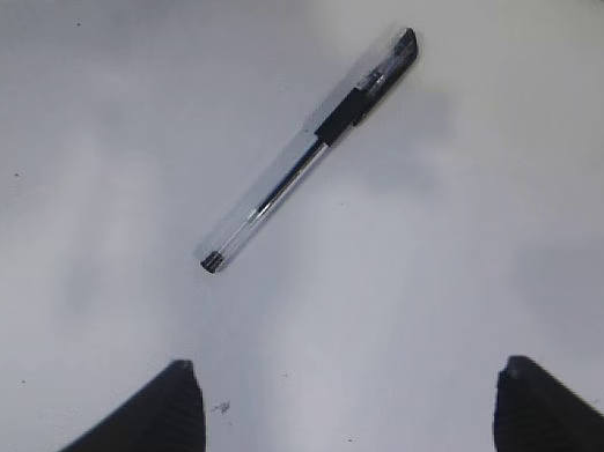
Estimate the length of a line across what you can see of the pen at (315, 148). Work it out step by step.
Actual size ≈ 14.7 cm
Opposite edges: (206, 269), (415, 39)
Size in pixels = √((415 − 206)² + (269 − 39)²) = 311 px
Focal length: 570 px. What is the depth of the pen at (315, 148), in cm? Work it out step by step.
Depth = focal length × actual size / size in pixels = 570 × 14.7 / 311 = 26.9 cm
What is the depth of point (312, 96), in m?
0.275
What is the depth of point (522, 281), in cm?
29.1
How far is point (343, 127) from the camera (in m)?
0.269
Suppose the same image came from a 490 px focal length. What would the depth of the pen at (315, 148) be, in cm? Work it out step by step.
Depth = focal length × actual size / size in pixels = 490 × 14.7 / 311 = 23.2 cm
